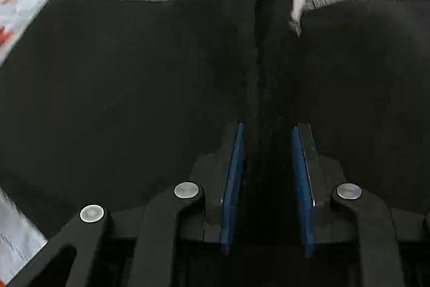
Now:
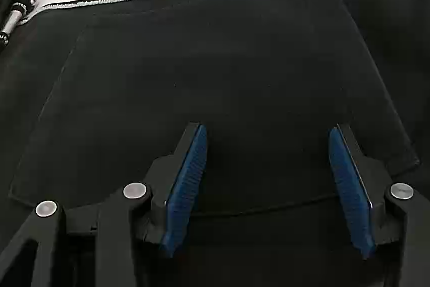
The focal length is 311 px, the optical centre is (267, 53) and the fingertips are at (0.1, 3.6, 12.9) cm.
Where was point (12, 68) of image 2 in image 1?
[141, 36]
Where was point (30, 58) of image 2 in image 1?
[159, 29]
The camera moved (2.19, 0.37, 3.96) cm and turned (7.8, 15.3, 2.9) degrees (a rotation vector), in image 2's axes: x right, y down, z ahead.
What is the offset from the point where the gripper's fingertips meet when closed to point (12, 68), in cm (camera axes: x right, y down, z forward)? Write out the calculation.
In image 1: (141, 36)
Lens distortion: too large to triangulate
Estimated depth ≈ 15.4 cm
Right of the camera ≈ -16.9 cm
Down from the camera ≈ 1.0 cm
Offset = (right, down, depth) - fingertips = (-16.9, 1.0, 15.4) - (0.1, 3.6, 12.9) = (-17.0, -2.6, 2.5) cm
Would the fingertips close on that exact spot? no
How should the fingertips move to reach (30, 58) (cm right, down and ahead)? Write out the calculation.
In image 1: (159, 29)
Lens distortion: too large to triangulate
Estimated depth ≈ 16.1 cm
Right of the camera ≈ -15.7 cm
Down from the camera ≈ 0.3 cm
Offset = (right, down, depth) - fingertips = (-15.7, 0.3, 16.1) - (0.1, 3.6, 12.9) = (-15.8, -3.3, 3.2) cm
Would the fingertips close on that exact spot? no
